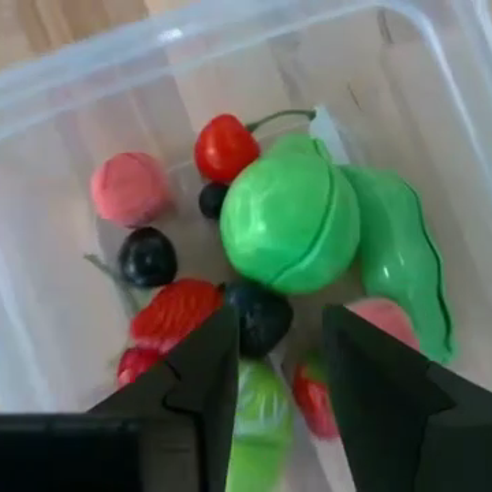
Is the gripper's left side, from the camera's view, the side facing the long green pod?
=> no
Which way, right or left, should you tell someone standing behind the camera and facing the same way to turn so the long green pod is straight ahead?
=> right
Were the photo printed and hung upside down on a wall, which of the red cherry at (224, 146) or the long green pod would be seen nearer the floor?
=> the red cherry
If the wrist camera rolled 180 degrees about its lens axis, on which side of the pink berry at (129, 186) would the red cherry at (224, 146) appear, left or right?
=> left
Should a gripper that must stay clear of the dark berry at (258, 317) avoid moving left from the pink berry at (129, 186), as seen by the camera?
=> no
